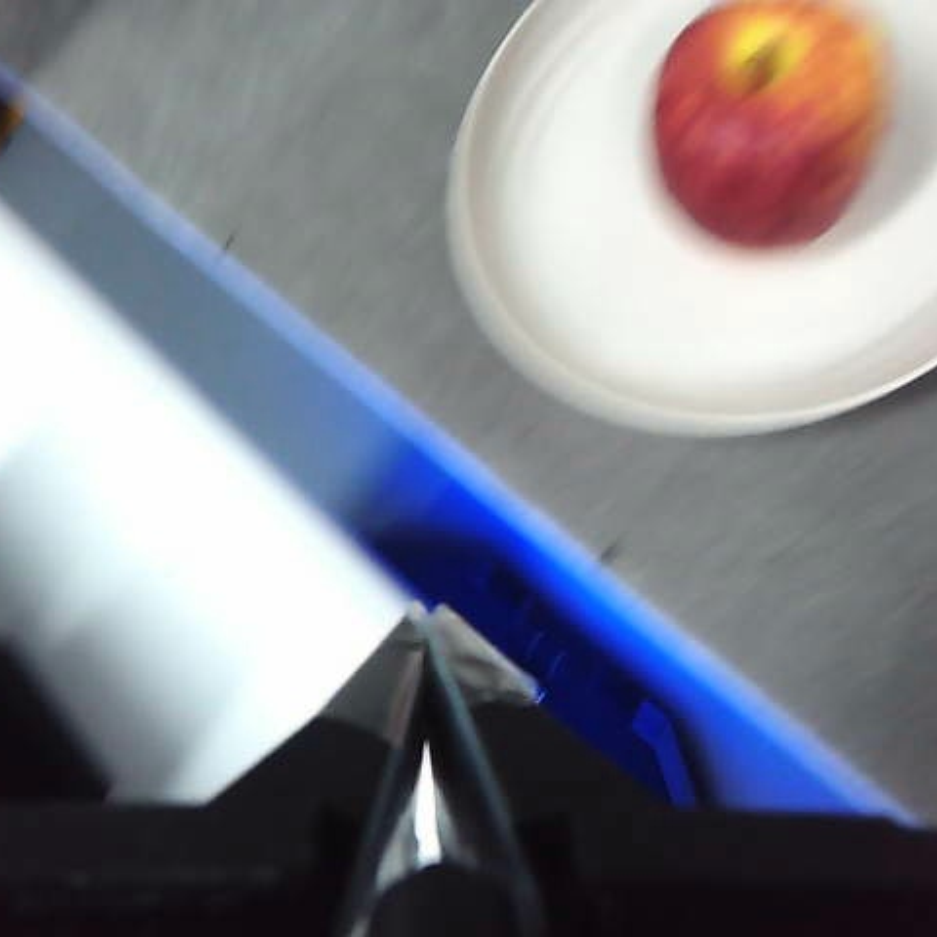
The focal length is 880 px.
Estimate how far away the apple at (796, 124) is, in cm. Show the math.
Actual size ≈ 6.6 cm
Opposite edges: (654, 124), (887, 124)
Apparent size = 887 - 654 = 233 px
Depth = focal length · actual size / apparent size = 880 · 6.6 / 233 = 24.9 cm
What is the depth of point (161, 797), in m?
0.337
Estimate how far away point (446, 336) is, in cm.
34.7
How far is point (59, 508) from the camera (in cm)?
38.5
